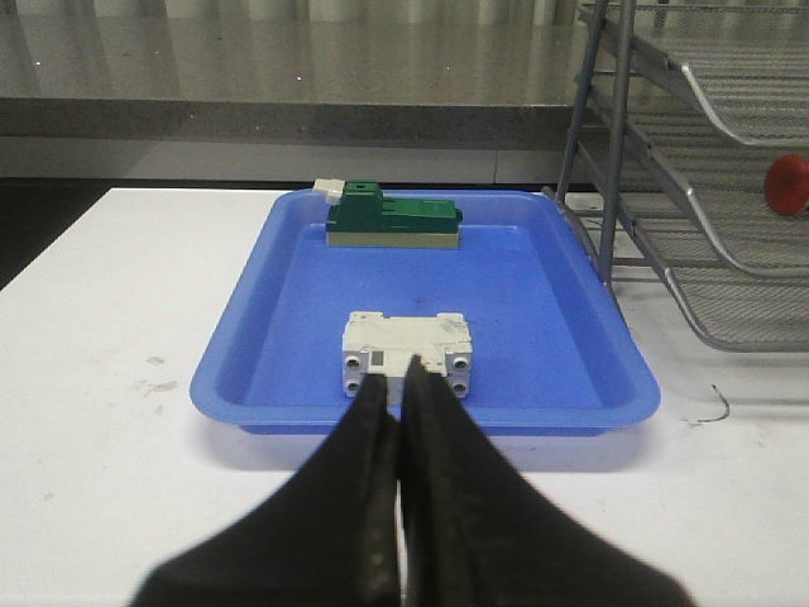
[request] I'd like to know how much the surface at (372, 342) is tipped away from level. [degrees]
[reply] 1 degree.
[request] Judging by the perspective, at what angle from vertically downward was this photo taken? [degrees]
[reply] 58 degrees.
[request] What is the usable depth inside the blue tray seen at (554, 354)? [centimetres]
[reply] 2.9 centimeters.
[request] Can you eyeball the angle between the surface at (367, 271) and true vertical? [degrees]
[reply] 89 degrees.
